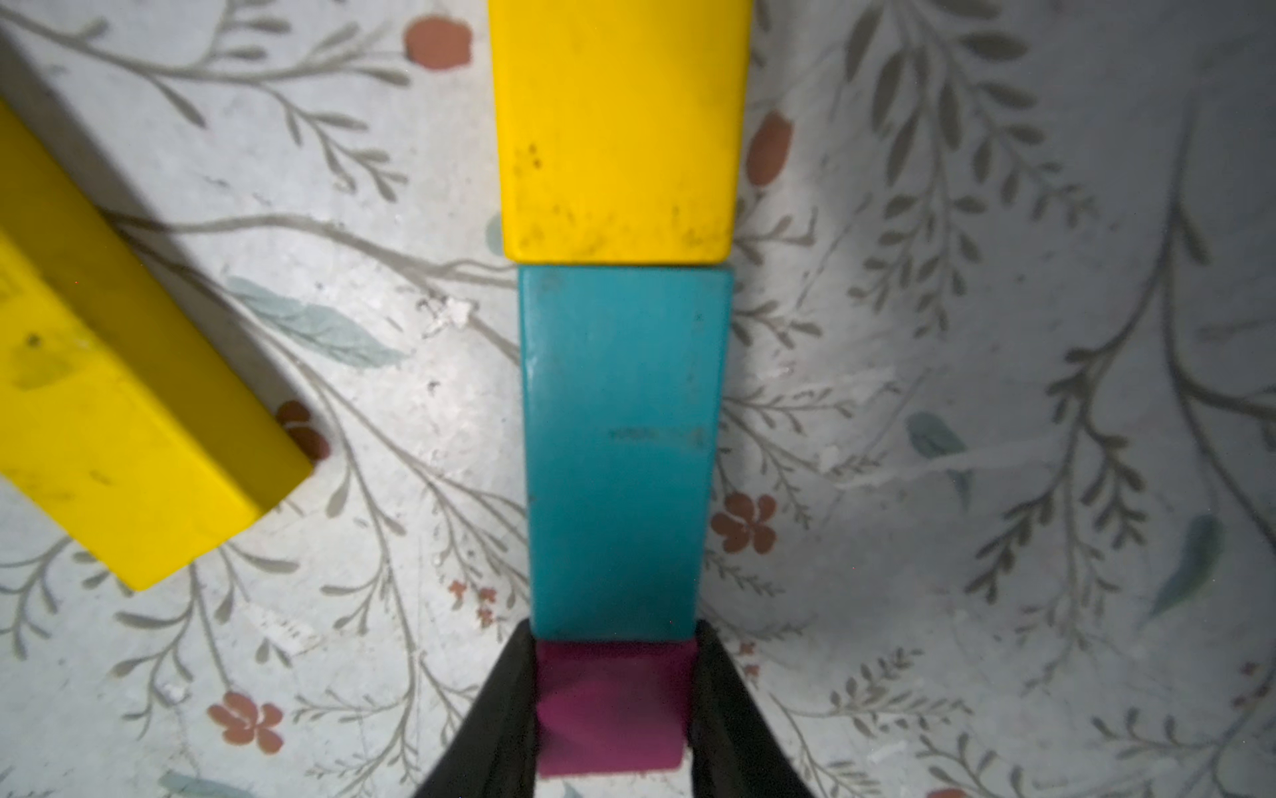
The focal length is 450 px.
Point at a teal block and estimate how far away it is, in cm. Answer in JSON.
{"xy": [595, 378], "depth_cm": 6.2}
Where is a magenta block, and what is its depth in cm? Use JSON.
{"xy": [613, 691], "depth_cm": 8.1}
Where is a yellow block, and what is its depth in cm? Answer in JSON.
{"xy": [143, 447], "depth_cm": 6.5}
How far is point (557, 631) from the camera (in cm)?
7.8
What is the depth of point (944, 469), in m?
0.086
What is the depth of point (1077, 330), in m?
0.078
